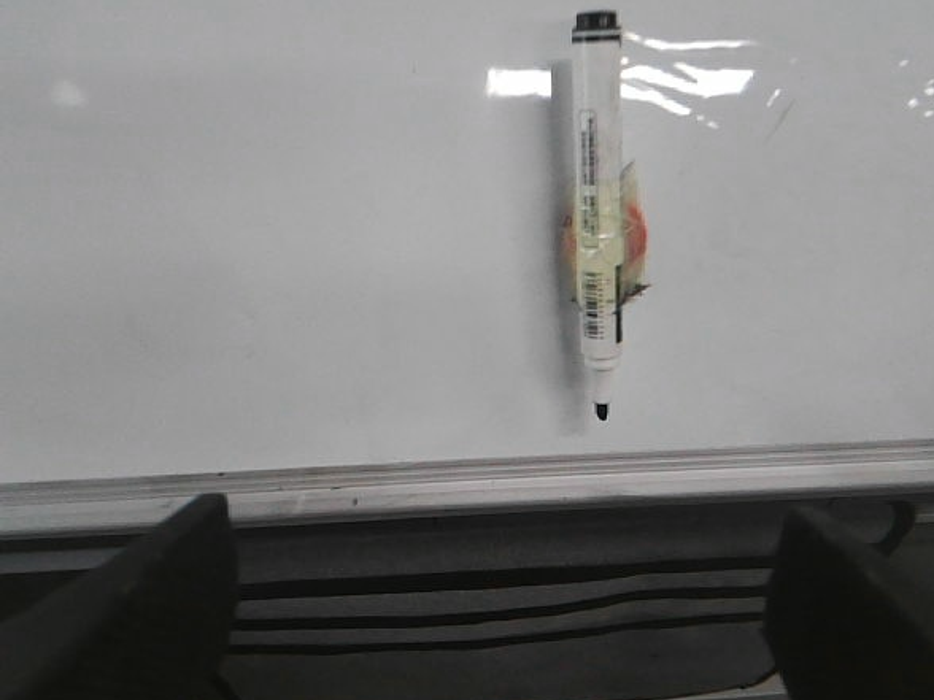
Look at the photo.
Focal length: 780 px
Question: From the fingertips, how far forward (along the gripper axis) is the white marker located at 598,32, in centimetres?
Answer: Approximately 16 centimetres.

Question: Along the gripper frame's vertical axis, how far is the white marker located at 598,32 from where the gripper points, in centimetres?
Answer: 7 centimetres up.

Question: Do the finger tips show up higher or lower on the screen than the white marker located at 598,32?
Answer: Lower.

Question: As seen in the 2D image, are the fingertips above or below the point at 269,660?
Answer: Above.

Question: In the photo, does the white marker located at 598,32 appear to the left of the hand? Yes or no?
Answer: no

